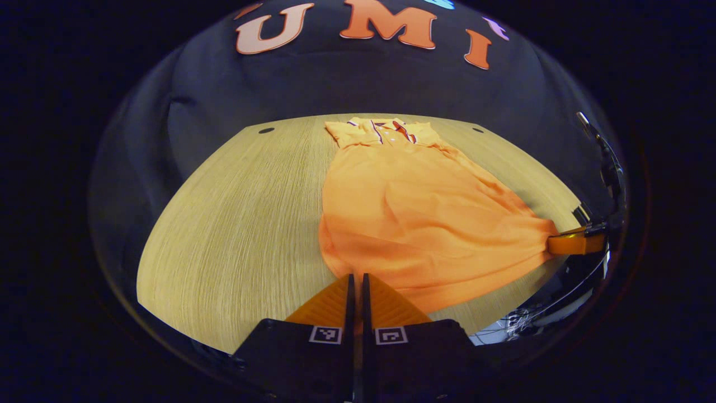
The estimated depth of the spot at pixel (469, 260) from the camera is sixteen centimetres.
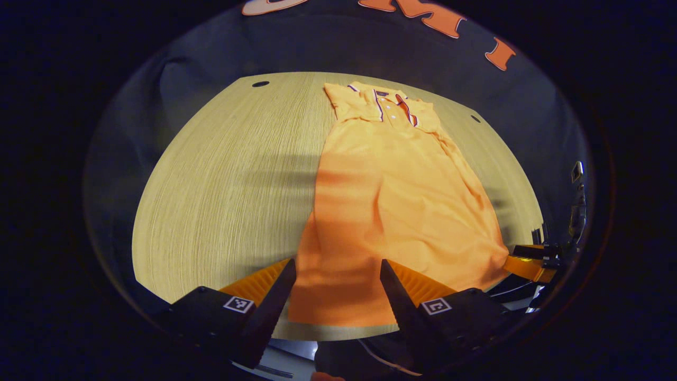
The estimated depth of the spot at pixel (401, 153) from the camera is twenty-seven centimetres.
